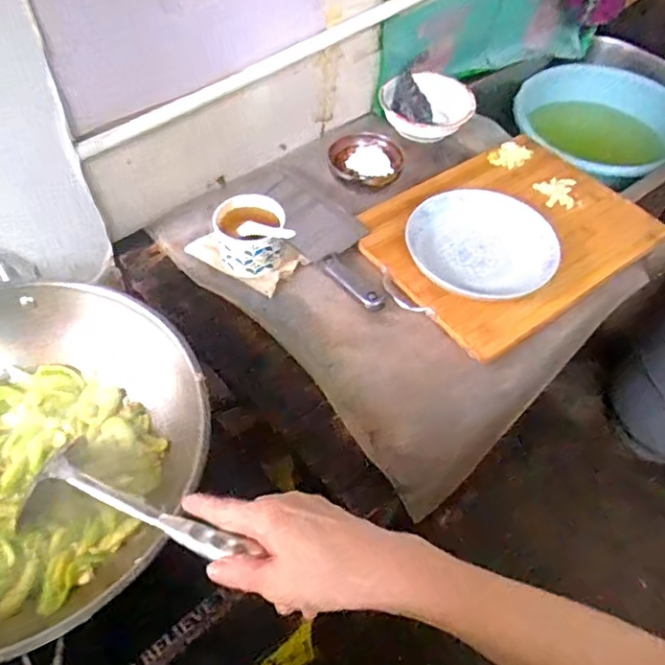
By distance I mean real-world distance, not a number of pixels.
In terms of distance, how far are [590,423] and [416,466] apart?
42.01 inches

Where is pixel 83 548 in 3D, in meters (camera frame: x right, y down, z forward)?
(-0.217, 0.189, 0.510)

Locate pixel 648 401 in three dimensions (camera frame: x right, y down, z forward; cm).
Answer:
(75.8, 16.7, 140.1)

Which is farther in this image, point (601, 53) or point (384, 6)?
point (601, 53)

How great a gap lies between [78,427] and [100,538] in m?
0.12

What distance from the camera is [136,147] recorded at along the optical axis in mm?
736

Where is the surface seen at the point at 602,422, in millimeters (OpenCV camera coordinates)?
(689, 229, 1491)

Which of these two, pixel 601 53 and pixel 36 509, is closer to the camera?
pixel 36 509

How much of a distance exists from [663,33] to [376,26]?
718 mm

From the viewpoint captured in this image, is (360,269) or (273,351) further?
(360,269)

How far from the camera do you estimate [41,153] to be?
0.63m

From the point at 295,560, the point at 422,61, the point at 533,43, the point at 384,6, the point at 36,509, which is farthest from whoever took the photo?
the point at 533,43

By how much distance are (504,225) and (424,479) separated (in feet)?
1.18

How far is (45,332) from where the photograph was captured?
0.61m

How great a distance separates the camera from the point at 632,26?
4.068 ft

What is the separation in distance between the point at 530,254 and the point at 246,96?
17.30 inches

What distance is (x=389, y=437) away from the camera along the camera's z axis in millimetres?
639

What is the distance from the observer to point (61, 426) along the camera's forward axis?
1.914ft

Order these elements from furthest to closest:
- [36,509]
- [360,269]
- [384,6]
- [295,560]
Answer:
[384,6] → [360,269] → [36,509] → [295,560]

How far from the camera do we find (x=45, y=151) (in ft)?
2.08

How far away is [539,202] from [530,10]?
43.4 centimetres

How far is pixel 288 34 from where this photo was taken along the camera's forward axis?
0.78 metres

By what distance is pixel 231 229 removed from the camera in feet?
2.46
